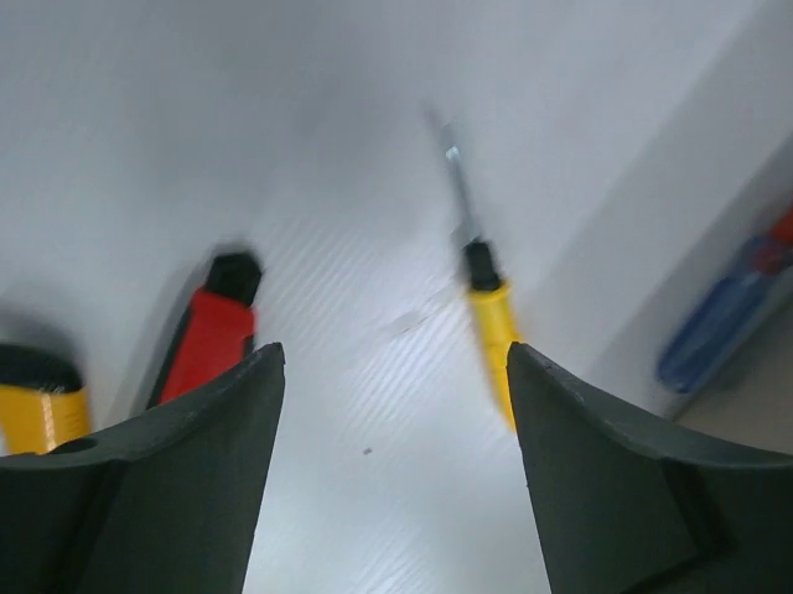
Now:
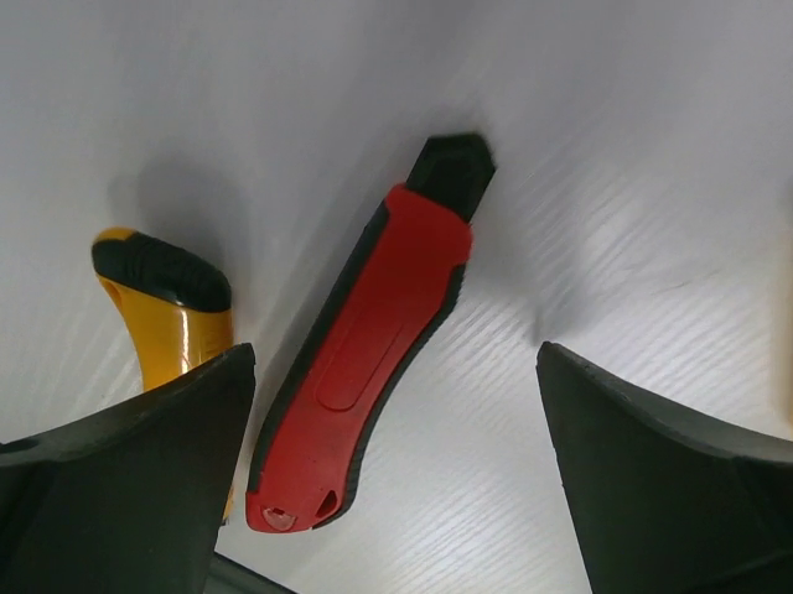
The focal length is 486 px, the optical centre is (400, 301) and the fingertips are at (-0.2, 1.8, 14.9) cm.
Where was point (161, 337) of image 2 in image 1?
[25, 419]
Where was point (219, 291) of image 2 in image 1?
[73, 376]
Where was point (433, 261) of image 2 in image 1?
[228, 336]
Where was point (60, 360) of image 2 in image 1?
out of view
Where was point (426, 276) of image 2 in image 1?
[226, 347]
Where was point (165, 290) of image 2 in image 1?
[28, 380]
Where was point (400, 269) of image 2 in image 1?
[207, 344]
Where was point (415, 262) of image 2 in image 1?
[217, 338]
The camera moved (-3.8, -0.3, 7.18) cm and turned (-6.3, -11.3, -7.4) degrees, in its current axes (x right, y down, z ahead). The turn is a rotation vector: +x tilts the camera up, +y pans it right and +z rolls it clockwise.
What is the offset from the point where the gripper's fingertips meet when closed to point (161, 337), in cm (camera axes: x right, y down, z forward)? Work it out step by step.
Same point in image 1: (25, 419)
Lens distortion: small, but the point shifts too little to triangulate reliably
Depth by eye ≈ 14.2 cm
Right of the camera = (x - centre x) * depth / focal length = (161 - 400) * 14.2 / 486 = -7.0 cm
Down from the camera = (y - centre y) * depth / focal length = (337 - 301) * 14.2 / 486 = 1.1 cm
Offset = (right, down, depth) - fingertips = (-7.0, 1.1, 14.2) - (-0.2, 1.8, 14.9) = (-6.8, -0.7, -0.7) cm
Between the fingers? no
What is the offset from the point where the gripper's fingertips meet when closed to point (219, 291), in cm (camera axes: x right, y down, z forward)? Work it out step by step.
Same point in image 1: (73, 376)
Lens distortion: small, but the point shifts too little to triangulate reliably
Depth by eye ≈ 14.2 cm
Right of the camera = (x - centre x) * depth / focal length = (219 - 400) * 14.2 / 486 = -5.3 cm
Down from the camera = (y - centre y) * depth / focal length = (291 - 301) * 14.2 / 486 = -0.3 cm
Offset = (right, down, depth) - fingertips = (-5.3, -0.3, 14.2) - (-0.2, 1.8, 14.9) = (-5.1, -2.1, -0.7) cm
Between the fingers? no
